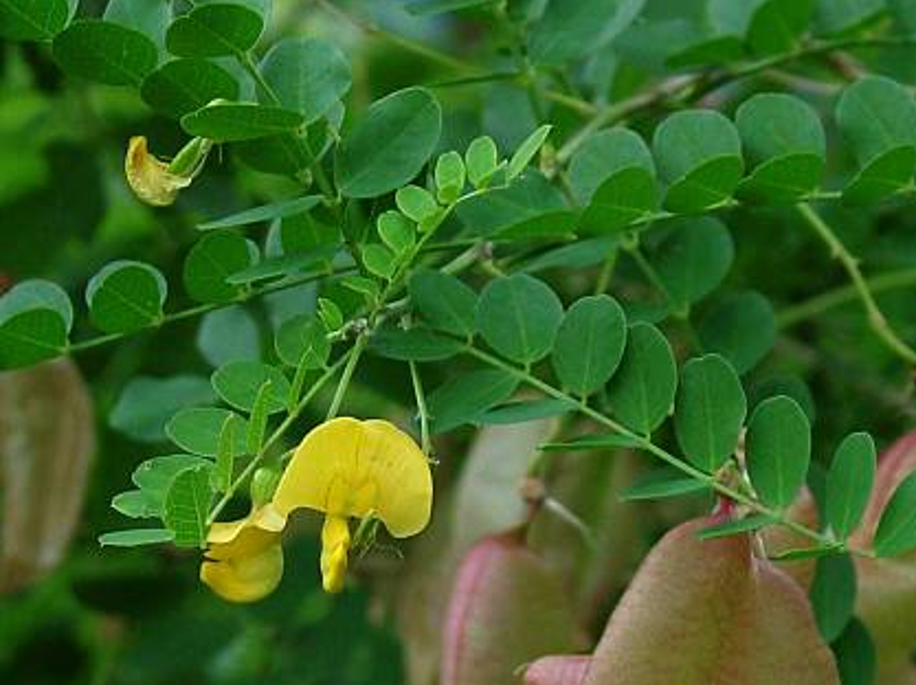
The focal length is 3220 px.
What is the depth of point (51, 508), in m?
0.711
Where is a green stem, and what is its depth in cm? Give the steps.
Position in the image: (649, 446)
Edges: (468, 350), (829, 543)
Size in pixels = √((829 − 468)² + (543 − 350)²) = 409 px
Real size ≈ 6.9 cm
Distance = focal length × real size ÷ size in pixels = 3220 × 6.9 ÷ 409 = 54.3 cm
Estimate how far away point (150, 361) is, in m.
0.758
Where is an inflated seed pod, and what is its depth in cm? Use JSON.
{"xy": [651, 664], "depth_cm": 53.8}
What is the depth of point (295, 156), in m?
0.538
